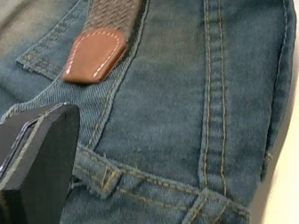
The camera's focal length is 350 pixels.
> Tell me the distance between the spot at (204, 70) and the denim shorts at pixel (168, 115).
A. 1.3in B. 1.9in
A
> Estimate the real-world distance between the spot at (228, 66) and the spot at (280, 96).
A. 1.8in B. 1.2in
B
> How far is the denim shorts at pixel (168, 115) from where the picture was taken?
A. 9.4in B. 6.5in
B
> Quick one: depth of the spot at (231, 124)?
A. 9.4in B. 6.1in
B
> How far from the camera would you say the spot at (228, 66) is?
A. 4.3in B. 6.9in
B
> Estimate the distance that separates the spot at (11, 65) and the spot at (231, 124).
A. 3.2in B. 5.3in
B
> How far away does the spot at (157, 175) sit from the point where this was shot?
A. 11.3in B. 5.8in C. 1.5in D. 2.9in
B
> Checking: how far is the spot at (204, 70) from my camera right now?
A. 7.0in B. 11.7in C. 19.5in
A
